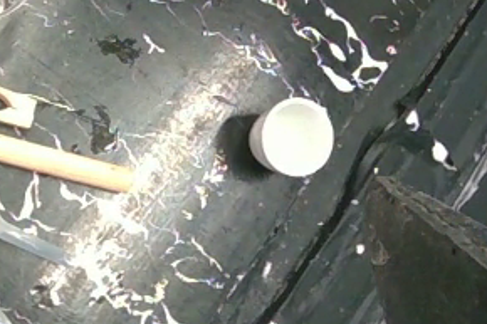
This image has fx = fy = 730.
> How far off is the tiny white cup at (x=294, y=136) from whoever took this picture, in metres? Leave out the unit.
0.419
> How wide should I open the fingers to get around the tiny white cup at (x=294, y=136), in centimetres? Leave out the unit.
4.8
